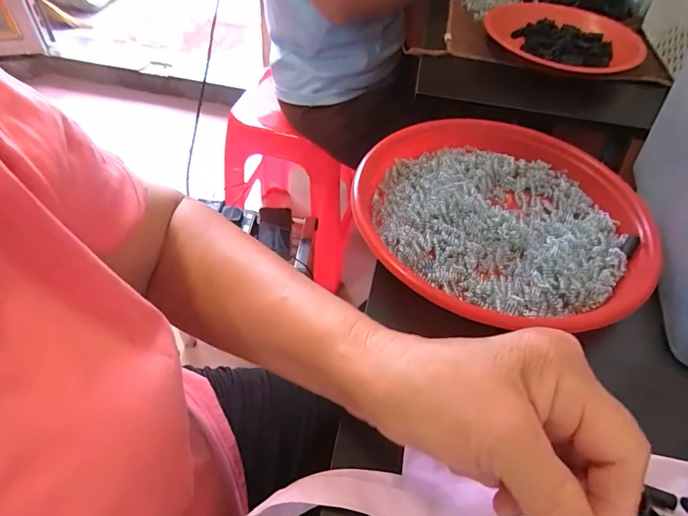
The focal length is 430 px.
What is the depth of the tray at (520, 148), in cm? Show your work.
Edge pixels: (354, 172), (661, 274)
Physical span ~ 27.1 cm
Apparent span = sqrt((661 - 354)**2 + (274 - 172)**2) = 324 px
Depth = focal length * physical span / apparent span = 430 * 27.1 / 324 = 36.0 cm
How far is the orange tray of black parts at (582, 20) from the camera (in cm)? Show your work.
Edge pixels: (482, 21), (647, 54)
Physical span ~ 22.3 cm
Apparent span = sqrt((647 - 482)**2 + (54 - 21)**2) = 168 px
Depth = focal length * physical span / apparent span = 430 * 22.3 / 168 = 57.1 cm
